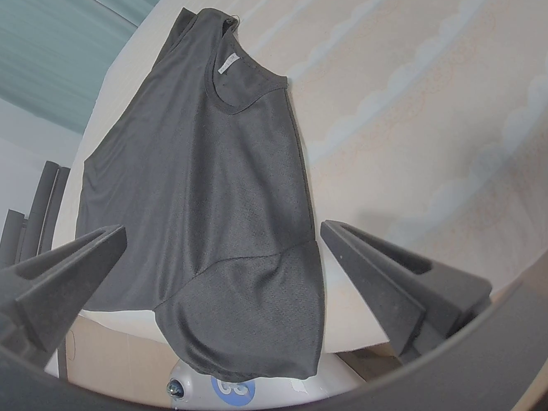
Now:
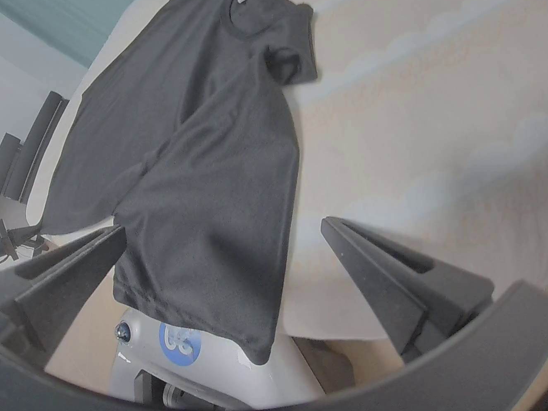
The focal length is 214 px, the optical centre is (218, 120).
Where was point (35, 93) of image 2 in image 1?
[31, 165]
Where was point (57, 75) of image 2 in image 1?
[50, 144]
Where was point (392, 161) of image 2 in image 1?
[374, 211]
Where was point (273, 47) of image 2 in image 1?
[260, 124]
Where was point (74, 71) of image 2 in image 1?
[67, 138]
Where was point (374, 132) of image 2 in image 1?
[357, 191]
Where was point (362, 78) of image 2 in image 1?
[340, 144]
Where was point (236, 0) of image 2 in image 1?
[217, 70]
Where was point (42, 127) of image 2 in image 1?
[44, 198]
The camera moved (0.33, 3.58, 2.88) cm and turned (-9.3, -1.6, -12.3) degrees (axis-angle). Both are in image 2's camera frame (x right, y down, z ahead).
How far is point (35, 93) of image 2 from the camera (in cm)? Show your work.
Match in image 1: (31, 165)
Lens distortion: too large to triangulate
Estimated depth ≈ 189.4 cm
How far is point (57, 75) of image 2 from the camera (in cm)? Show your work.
Match in image 1: (50, 144)
Lens distortion: too large to triangulate
Estimated depth ≈ 216.8 cm
